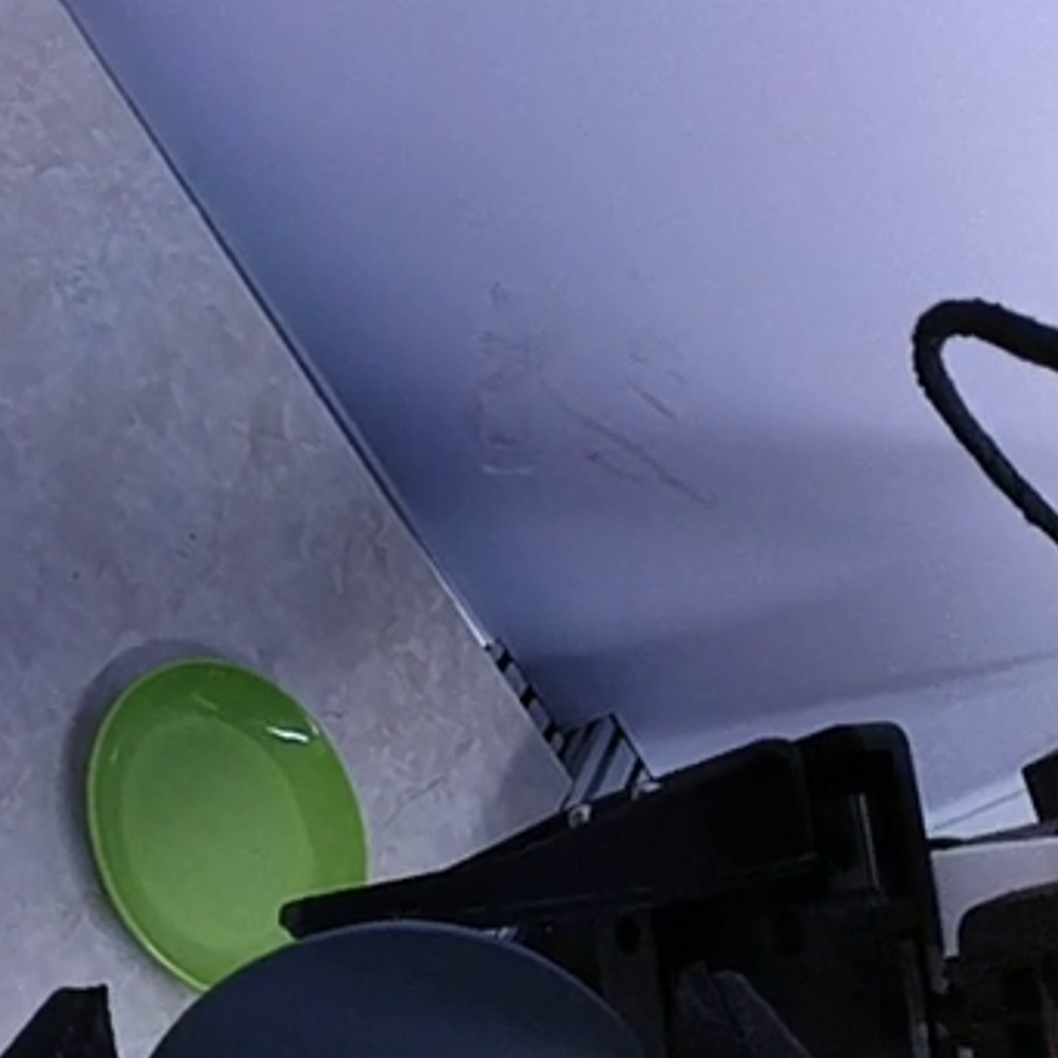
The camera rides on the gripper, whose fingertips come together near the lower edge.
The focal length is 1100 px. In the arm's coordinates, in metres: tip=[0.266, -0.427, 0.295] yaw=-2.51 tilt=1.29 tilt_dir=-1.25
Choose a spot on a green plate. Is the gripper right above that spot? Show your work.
Green plate: pixel (224, 802)
Spot straight below the gripper: (394, 1037)
Gap right in the image: about 0.191 m (as if seen from straight overhead; perspective puts the point's pixel left of the landing spot)
Gap up in the image: about 0.173 m
Image right, in the arm's axes = (cos(yaw), sin(yaw)) = (cos(-2.51), sin(-2.51)) = (-0.807, -0.590)
Image up, in the arm's axes = (-sin(yaw), cos(yaw)) = (0.590, -0.807)
Move = gap right * image right + gap up * image up = 0.191 * (-0.807, -0.590) + 0.173 * (0.590, -0.807) = (-0.052, -0.252) m
Goal = tip + move = (0.266, -0.427) + (-0.052, -0.252) = (0.214, -0.679) m
Length of the move = sqrt((-0.052)^2 + (-0.252)^2) = 0.257 m
Lined up (within 0.02 m)? 0.257 >= 0.02, so no
